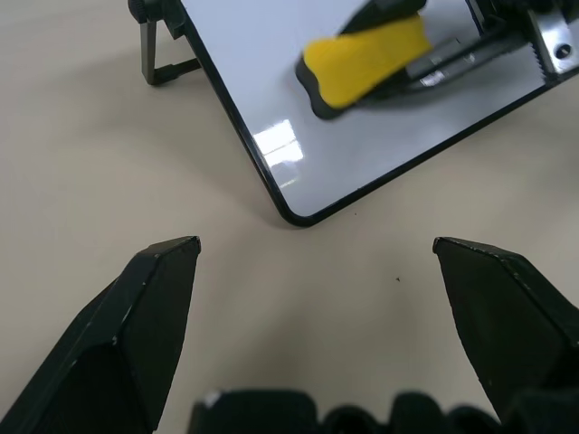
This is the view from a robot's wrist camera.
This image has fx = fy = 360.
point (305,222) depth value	0.16 meters.
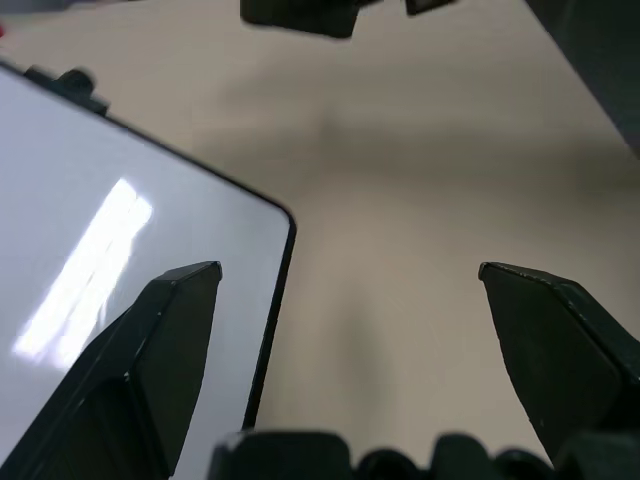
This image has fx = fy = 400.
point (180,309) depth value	0.08 meters.
